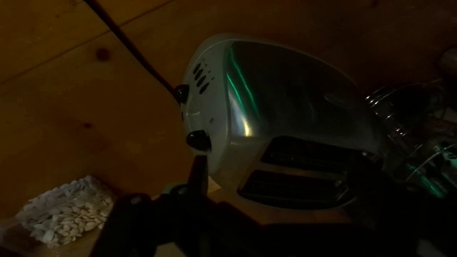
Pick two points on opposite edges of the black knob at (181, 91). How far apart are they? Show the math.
True size ≈ 2.4 cm
Edge pixels: (181, 84), (181, 103)
Size in the image = 103 - 84 = 19 px
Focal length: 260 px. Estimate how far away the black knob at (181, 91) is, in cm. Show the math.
Depth = focal length · true size / size in the image = 260 · 2.4 / 19 = 32.8 cm
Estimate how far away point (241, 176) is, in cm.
27.2
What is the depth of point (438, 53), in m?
0.441
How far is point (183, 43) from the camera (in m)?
0.349
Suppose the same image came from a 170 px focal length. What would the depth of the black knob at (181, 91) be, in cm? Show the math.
Depth = focal length · true size / size in the image = 170 · 2.4 / 19 = 21.5 cm
